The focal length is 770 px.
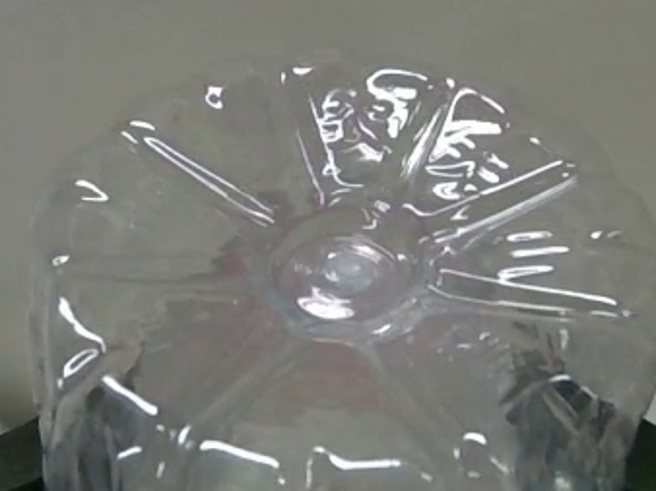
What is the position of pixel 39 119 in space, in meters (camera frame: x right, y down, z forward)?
(-0.238, -0.105, 0.648)

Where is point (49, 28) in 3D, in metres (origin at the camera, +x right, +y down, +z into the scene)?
(-0.207, -0.162, 0.577)

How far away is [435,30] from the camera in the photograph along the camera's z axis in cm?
50.9

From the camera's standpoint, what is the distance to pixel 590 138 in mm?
546

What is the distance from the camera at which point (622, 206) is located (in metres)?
0.57

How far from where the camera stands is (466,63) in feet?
1.72

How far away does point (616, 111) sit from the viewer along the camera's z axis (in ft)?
1.73

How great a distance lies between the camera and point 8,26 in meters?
0.58

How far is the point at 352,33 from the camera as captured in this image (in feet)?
1.72

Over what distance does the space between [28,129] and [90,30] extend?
0.13 m

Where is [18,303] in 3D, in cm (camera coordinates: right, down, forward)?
(-33.7, 6.3, 86.0)

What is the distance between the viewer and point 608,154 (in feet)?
1.82

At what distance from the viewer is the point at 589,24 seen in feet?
1.58
